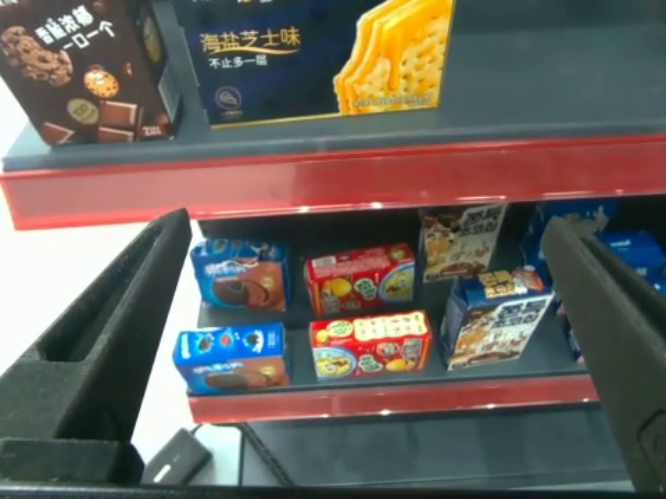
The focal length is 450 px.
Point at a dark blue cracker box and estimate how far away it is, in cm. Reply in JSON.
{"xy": [226, 358], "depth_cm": 52.0}
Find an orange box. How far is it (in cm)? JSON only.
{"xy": [375, 344], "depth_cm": 53.5}
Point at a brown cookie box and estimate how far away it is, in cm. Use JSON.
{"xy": [75, 53], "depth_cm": 24.3}
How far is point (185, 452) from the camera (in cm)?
94.5
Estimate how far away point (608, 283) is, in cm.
9.7
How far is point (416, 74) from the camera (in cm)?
28.0
